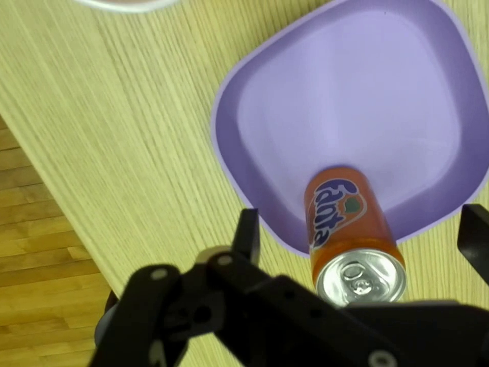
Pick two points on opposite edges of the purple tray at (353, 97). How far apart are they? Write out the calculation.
Actual size ≈ 19.0 cm
Edges: (239, 195), (475, 60)
Size in pixels = √((475 − 239)² + (195 − 60)²) = 272 px
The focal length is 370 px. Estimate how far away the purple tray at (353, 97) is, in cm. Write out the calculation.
Distance = focal length × actual size / size in pixels = 370 × 19.0 / 272 = 25.8 cm
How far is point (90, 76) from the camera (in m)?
0.271
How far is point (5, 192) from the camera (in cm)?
111.6
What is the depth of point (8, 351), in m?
1.427
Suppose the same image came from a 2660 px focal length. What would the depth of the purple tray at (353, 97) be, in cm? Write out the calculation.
Distance = focal length × actual size / size in pixels = 2660 × 19.0 / 272 = 185.8 cm
